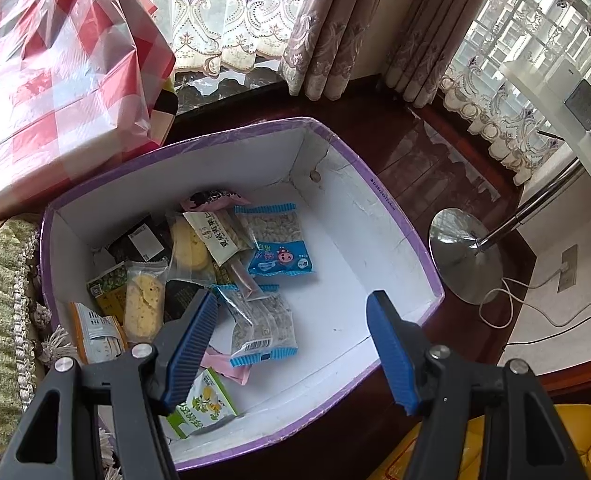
Depth to the spot at (298, 41), please. Round it.
=> 90 cm
Length of the straight line joining the spot at (233, 290) and the spot at (275, 13)? Round it.
=> 110 cm
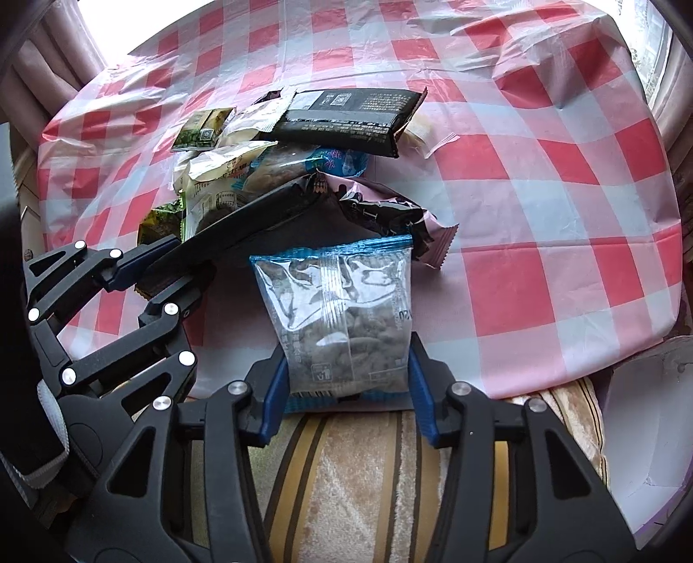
Depth to the spot at (364, 307), please. Round it.
=> 11 cm
Length of the straight line joining the spot at (418, 190) and the spot at (212, 342)? Round it.
=> 17 cm
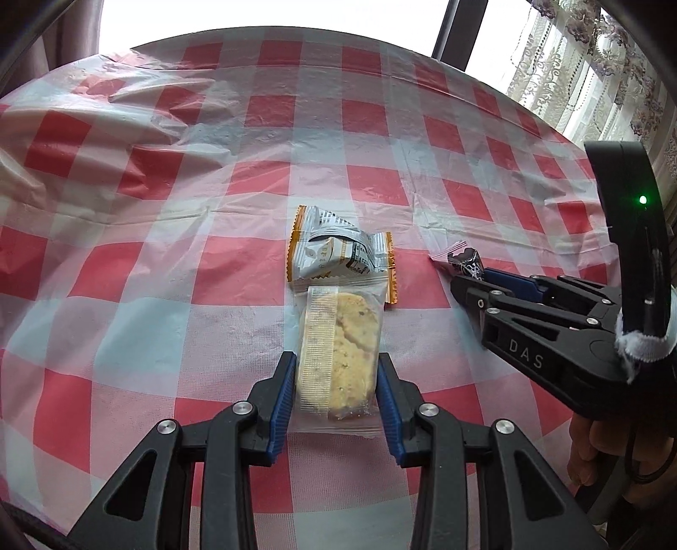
Depth to the spot at (366, 215), please. Round it.
=> 21 cm
Length of the straight line joining the spot at (516, 222) and the spot at (140, 247)? Round it.
=> 40 cm
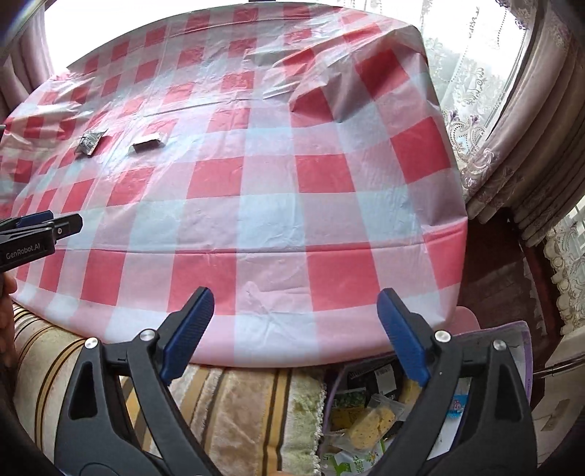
Depth to the spot at (336, 226), please. Round it.
=> 20 cm
Length of the straight line joining the spot at (460, 98) and the spot at (336, 226)? Round it.
=> 89 cm
